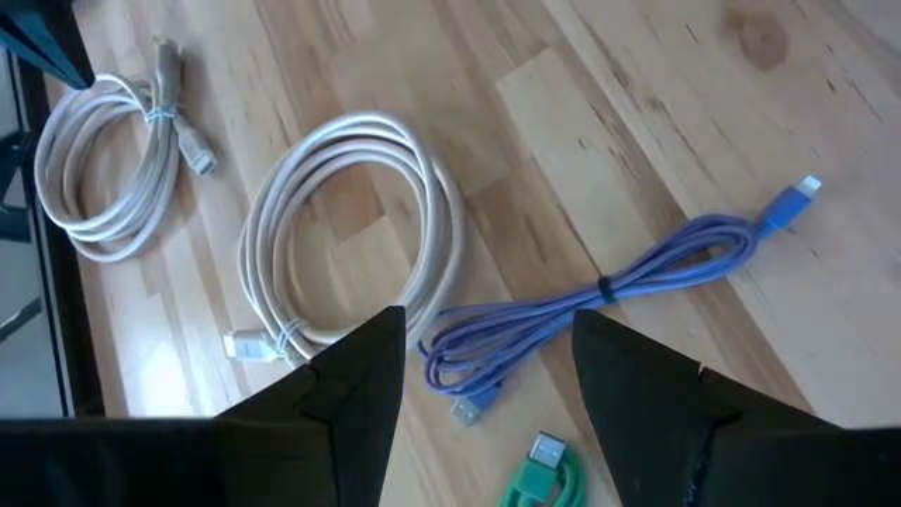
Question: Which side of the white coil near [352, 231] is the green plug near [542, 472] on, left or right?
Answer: right

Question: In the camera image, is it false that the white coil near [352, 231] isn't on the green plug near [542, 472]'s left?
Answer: yes

